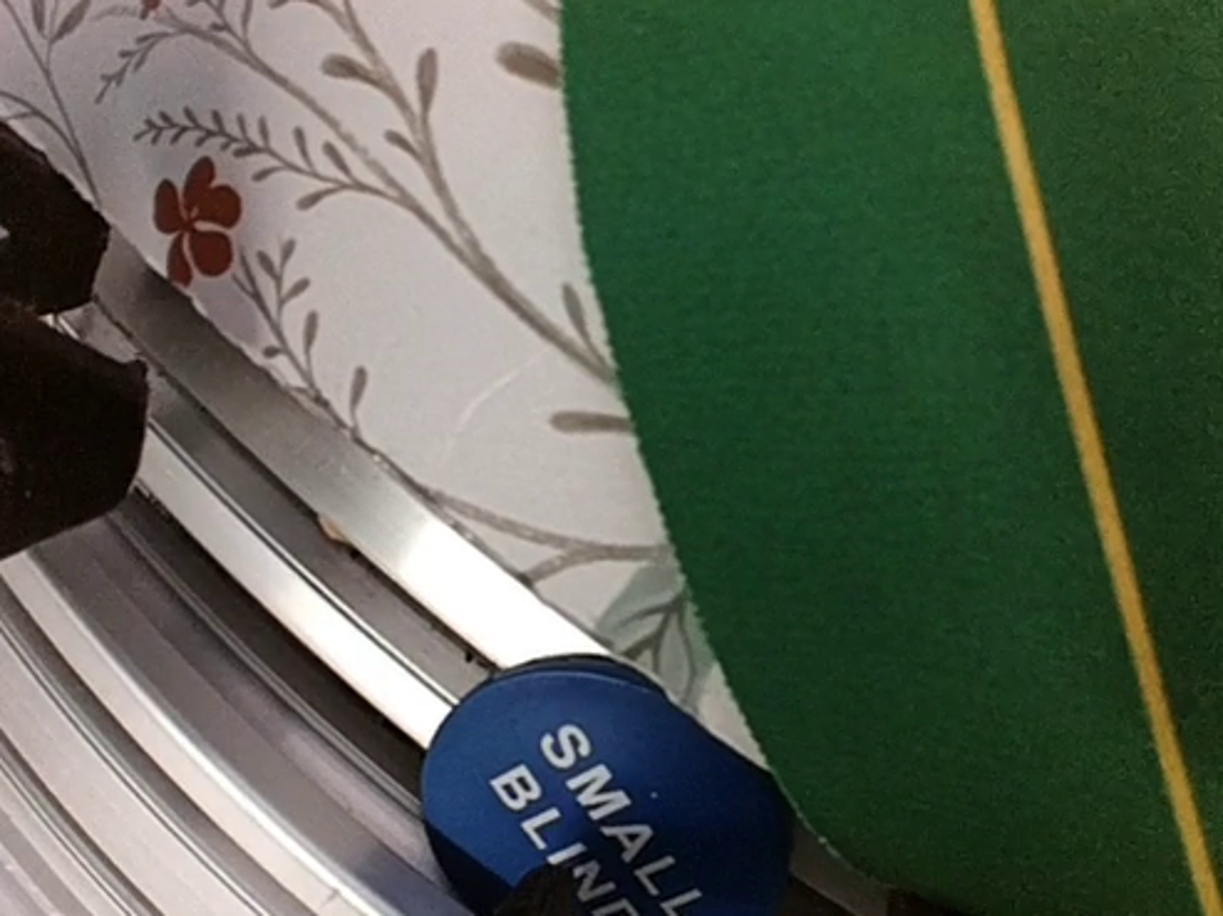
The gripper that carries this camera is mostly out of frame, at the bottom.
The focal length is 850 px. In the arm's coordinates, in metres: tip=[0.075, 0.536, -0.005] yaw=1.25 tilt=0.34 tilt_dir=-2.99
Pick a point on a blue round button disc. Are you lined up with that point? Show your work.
Blue round button disc: pixel (569, 765)
Spot straight below the gripper: (740, 893)
Error right in the image ≈ -0.021 m
Error up in the image ≈ 0.017 m
Image right, in the arm's axes = (cos(yaw), sin(yaw)) = (cos(1.25), sin(1.25)) = (0.315, 0.949)
Image up, in the arm's axes = (-sin(yaw), cos(yaw)) = (-0.949, 0.315)
Move = error right × image right + error up × image up = -0.021 × (0.315, 0.949) + 0.017 × (-0.949, 0.315) = (-0.023, -0.015) m
Goal = tip + move = (0.075, 0.536) + (-0.023, -0.015) = (0.052, 0.521) m
Distance to move = √((-0.023)² + (-0.015)²) = 0.027 m
Lined up (within 0.02 m)? 0.027 ≥ 0.02, so no
